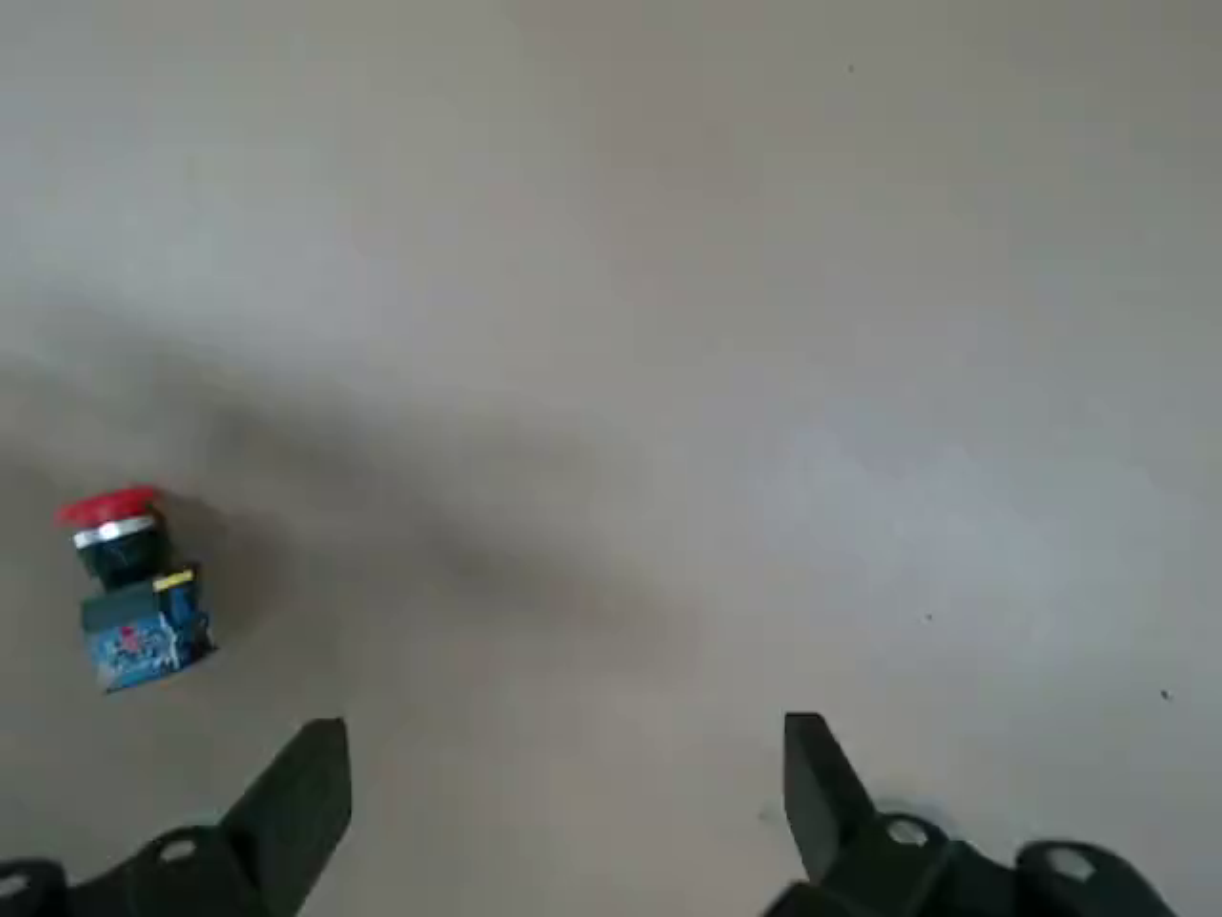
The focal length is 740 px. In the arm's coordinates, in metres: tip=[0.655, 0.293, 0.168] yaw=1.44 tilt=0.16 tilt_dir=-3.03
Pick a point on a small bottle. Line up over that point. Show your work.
Small bottle: pixel (125, 587)
Where the gripper would land: (609, 604)
Offset right in the picture ≈ -0.195 m
Offset up in the picture ≈ 0.011 m
Picture right, in the arm's axes = (cos(yaw), sin(yaw)) = (cos(1.44), sin(1.44)) = (0.130, 0.991)
Picture up, in the arm's axes = (-sin(yaw), cos(yaw)) = (-0.991, 0.130)
Move = offset right * picture right + offset up * picture up = -0.195 * (0.130, 0.991) + 0.011 * (-0.991, 0.130) = (-0.036, -0.192) m
New position = tip + move = (0.655, 0.293) + (-0.036, -0.192) = (0.619, 0.101) m
Distance to move = sqrt((-0.036)^2 + (-0.192)^2) = 0.195 m
Already lined up (within 0.02 m)? 0.195 >= 0.02, so no
